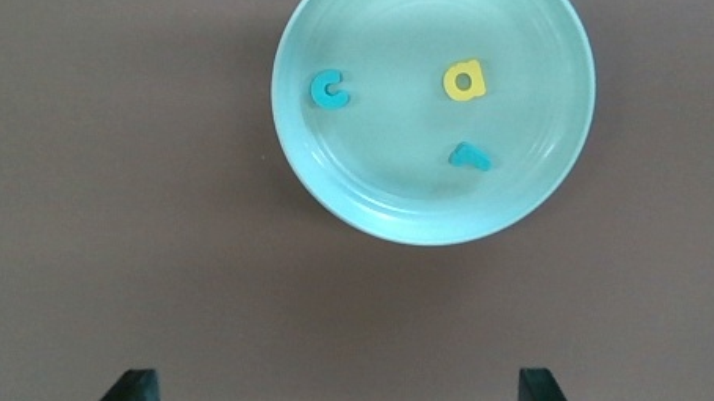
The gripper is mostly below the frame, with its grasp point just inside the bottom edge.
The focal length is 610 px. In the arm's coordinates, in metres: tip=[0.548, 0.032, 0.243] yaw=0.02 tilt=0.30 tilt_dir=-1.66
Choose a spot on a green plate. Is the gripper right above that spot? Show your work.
Green plate: at (406, 176)
Where the gripper would land: (374, 102)
Gap right in the picture ≈ 0.020 m
Gap up in the picture ≈ -0.051 m
Picture right, in the arm's axes = (cos(yaw), sin(yaw)) = (cos(0.02), sin(0.02)) = (1.000, 0.020)
Picture up, in the arm's axes = (-sin(yaw), cos(yaw)) = (-0.020, 1.000)
Move = gap right × picture right + gap up × picture up = 0.020 × (1.000, 0.020) + (-0.051) × (-0.020, 1.000) = (0.021, -0.051) m
Goal = tip + move = (0.548, 0.032) + (0.021, -0.051) = (0.569, -0.019) m
Length of the move = √(0.021² + (-0.051)²) = 0.055 m
Lined up (within 0.02 m)? 0.055 ≥ 0.02, so no
